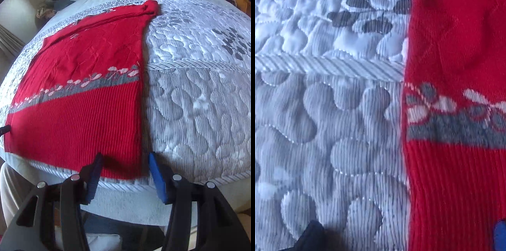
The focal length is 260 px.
Camera distance of the surface at (503,200)? Round it. Its depth is about 11 centimetres.
Looking at this photo, what's the depth of the surface at (368,105)? Round it. 15 centimetres.
What distance is the surface at (406,244) from the camera at? Round it. Close to 11 centimetres.
Camera distance of the surface at (493,210)? Round it. Around 11 centimetres.
What distance is there between the surface at (503,200) and the surface at (368,105)? Round it. About 9 centimetres, straight-line.
Distance, the surface at (493,210) to the surface at (333,15)? Round it. That's roughly 17 centimetres.
